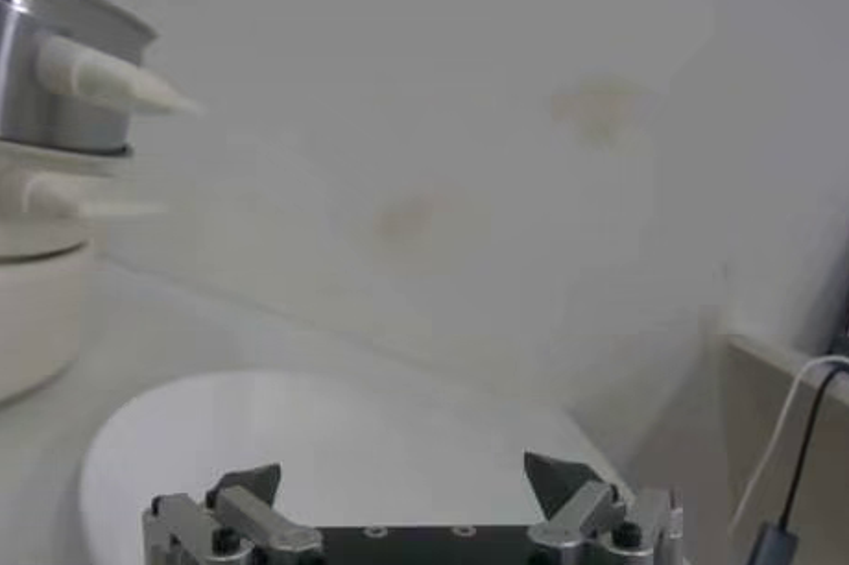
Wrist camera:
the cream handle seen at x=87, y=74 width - 2.3 centimeters
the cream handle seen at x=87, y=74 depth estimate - 26.8 centimeters
